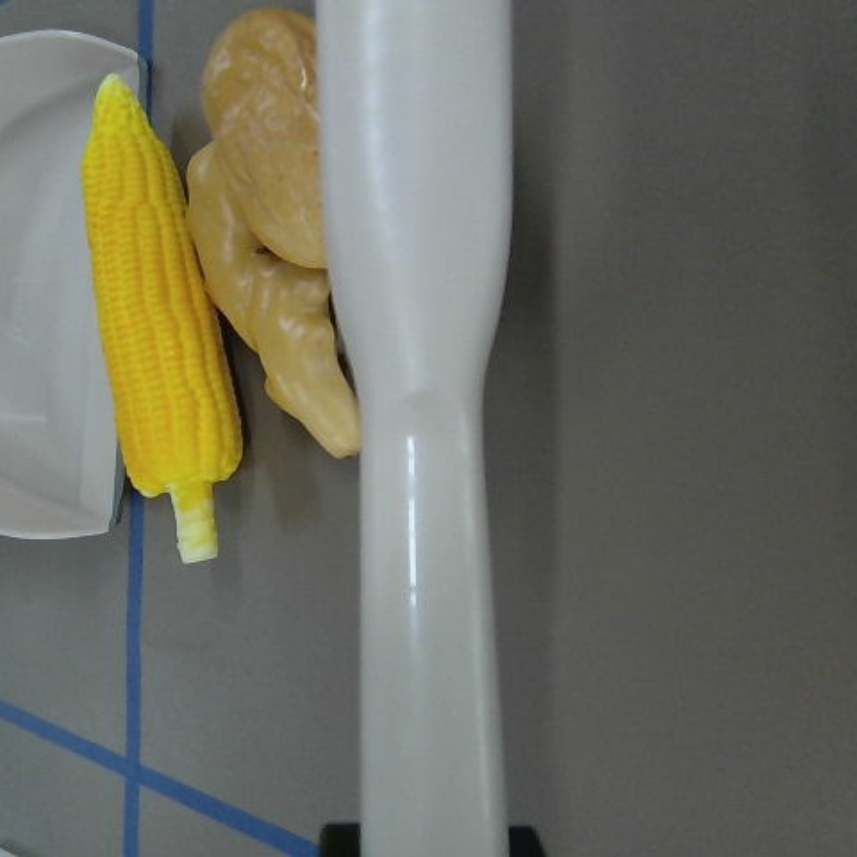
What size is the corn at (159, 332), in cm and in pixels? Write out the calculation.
Actual size: about 20.9 cm
Opposite edges: (108, 77), (204, 557)
Size in pixels = sqrt((204 - 108)^2 + (557 - 77)^2) = 490 px
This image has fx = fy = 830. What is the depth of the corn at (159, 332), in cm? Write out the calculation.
Depth = focal length * actual size / size in pixels = 830 * 20.9 / 490 = 35.4 cm
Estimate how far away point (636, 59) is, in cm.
25.6
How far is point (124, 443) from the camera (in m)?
0.34
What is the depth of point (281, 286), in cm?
30.7
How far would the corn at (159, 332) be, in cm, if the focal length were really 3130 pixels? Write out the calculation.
Depth = focal length * actual size / size in pixels = 3130 * 20.9 / 490 = 133.5 cm
